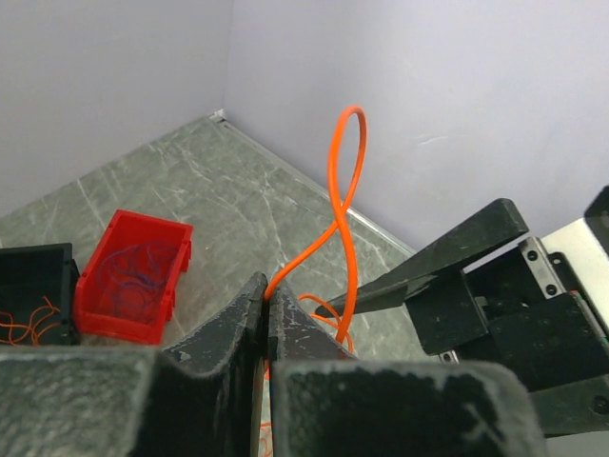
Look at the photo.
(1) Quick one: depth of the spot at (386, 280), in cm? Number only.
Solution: 23.4
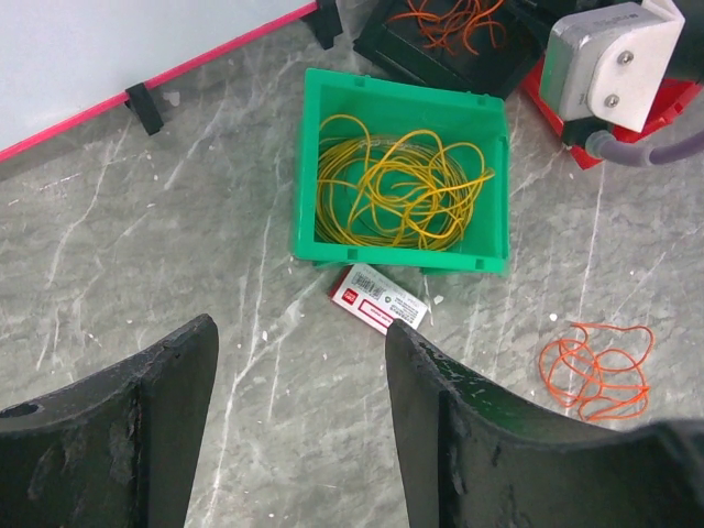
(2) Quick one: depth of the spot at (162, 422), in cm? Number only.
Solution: 9.5
